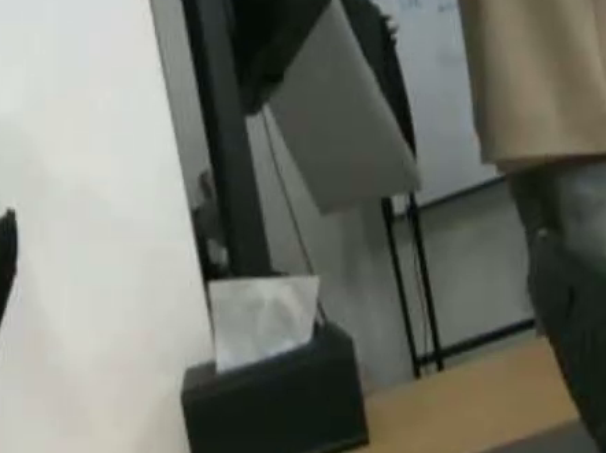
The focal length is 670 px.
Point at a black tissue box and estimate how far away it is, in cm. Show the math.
Location: (287, 408)
Edge pixels: (186, 426), (359, 382)
Size in pixels = √((359 - 186)² + (426 - 382)²) = 179 px
Real size ≈ 19.2 cm
Depth = focal length × real size / size in pixels = 670 × 19.2 / 179 = 71.9 cm
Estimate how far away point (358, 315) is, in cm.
328.4
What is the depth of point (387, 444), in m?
0.732
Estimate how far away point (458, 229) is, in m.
3.044
